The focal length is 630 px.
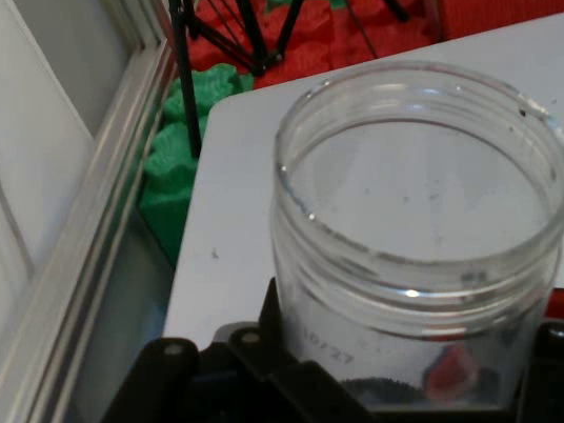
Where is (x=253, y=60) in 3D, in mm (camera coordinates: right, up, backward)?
(-44, 230, -962)

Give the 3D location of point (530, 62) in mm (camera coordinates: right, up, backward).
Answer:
(269, 162, -701)

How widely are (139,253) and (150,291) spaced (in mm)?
65

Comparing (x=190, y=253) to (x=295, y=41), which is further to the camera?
(x=295, y=41)

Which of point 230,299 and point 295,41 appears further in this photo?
point 295,41

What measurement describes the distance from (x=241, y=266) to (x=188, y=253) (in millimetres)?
67

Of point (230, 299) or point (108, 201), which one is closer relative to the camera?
point (230, 299)

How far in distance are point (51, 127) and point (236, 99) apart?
245mm

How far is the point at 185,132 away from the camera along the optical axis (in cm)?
91.9

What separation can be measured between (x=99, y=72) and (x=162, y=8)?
19.5 centimetres

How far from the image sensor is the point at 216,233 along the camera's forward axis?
0.649m

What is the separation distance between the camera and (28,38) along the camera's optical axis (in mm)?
820

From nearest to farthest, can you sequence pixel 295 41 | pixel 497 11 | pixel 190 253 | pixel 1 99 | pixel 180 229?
pixel 190 253 < pixel 1 99 < pixel 497 11 < pixel 180 229 < pixel 295 41

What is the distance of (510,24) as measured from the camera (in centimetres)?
82.6

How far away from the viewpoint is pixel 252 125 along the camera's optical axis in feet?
2.553

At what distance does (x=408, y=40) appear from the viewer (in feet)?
3.065

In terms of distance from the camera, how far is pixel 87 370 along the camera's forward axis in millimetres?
792

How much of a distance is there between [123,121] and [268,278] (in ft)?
1.478

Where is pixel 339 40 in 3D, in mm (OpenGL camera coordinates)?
(94, 281, -1042)

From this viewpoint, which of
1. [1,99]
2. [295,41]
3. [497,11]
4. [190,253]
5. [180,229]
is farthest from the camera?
[295,41]

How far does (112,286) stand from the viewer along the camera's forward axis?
903 mm

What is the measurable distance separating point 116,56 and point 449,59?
0.571 m

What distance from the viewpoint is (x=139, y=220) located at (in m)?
1.024
